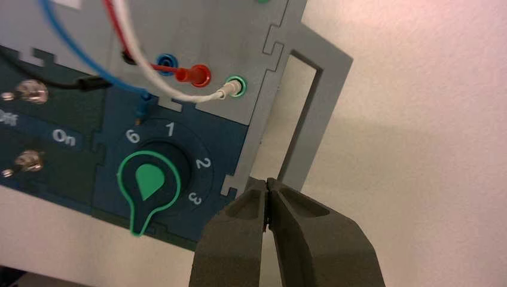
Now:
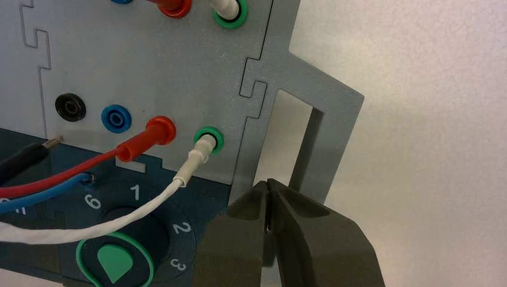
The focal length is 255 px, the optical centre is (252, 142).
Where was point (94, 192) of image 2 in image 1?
[136, 126]
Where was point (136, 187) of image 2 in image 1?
[171, 124]
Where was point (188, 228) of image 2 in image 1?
[208, 163]
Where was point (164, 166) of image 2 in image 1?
[196, 107]
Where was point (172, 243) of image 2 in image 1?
[192, 179]
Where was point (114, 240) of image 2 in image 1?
[152, 160]
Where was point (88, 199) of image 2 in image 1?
[129, 133]
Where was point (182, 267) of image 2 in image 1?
[197, 201]
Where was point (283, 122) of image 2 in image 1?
[287, 102]
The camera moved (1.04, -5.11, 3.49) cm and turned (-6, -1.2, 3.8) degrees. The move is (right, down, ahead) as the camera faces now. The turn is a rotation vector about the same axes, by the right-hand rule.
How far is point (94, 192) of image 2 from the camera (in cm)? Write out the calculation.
Match in image 1: (136, 126)
Lens distortion: small
Without the rotation = (136, 126) rotated by (6, 1.2, -3.8) degrees = (140, 107)
Disparity in y = 107 − 192 = -85 px
Pixels from centre = 107 − 142 = -35 px
Depth = (focal length × move down − pixels from centre × move ahead) ÷ disparity = (255 × (-5.11) − (-35) × 3.49) ÷ (-85) = (-1303.05 − (-122.15)) ÷ (-85) = -1180.9 ÷ (-85) = 13.9 cm
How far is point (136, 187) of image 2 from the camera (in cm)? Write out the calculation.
Match in image 1: (171, 124)
Lens distortion: small
Without the rotation = (171, 124) rotated by (6, 1.2, -3.8) degrees = (174, 102)
Disparity in y = 102 − 187 = -85 px
Pixels from centre = 102 − 142 = -40 px
Depth = (focal length × move down − pixels from centre × move ahead) ÷ disparity = (255 × (-5.11) − (-40) × 3.49) ÷ (-85) = (-1303.05 − (-139.6)) ÷ (-85) = -1163.45 ÷ (-85) = 13.7 cm
